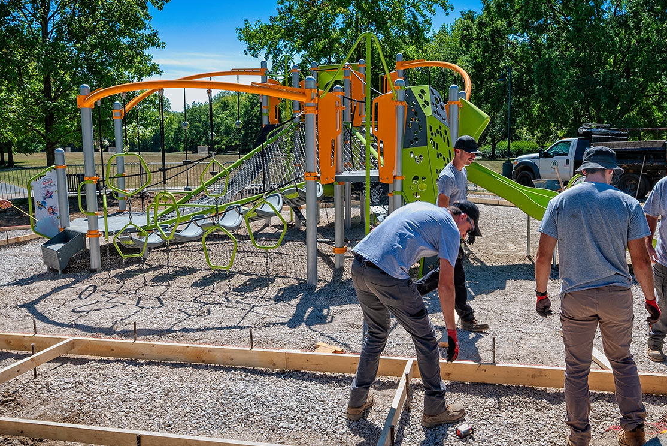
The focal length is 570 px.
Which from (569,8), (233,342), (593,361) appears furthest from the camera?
(569,8)

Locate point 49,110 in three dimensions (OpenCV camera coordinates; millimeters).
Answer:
(-9075, -3619, 18392)

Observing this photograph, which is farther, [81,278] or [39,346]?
[81,278]

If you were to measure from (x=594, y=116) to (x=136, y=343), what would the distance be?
25244 mm

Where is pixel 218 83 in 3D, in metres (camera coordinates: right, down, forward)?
(-1.79, -2.19, 8.93)

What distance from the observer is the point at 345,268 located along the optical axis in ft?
31.3

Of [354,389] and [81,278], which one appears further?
[81,278]

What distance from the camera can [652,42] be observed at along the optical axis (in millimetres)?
24072

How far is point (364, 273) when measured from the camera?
375 centimetres

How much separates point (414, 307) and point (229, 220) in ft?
23.1

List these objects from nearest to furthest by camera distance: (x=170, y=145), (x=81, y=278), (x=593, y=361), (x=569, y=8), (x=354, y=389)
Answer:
(x=354, y=389)
(x=593, y=361)
(x=81, y=278)
(x=569, y=8)
(x=170, y=145)

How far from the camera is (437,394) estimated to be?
407cm

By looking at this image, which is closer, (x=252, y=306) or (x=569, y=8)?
(x=252, y=306)

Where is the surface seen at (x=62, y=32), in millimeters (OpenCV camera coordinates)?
(-8642, -6094, 18301)

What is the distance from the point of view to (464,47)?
33345 millimetres

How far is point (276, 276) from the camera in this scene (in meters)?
9.09

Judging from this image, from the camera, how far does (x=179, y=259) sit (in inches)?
413

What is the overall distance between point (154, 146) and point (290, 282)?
60.1 metres

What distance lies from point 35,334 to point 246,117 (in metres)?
8.59

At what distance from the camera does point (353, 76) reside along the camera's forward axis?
32.5 feet

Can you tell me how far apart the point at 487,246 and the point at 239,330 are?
21.1 feet

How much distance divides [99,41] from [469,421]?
58.9ft

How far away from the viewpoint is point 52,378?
17.3 ft
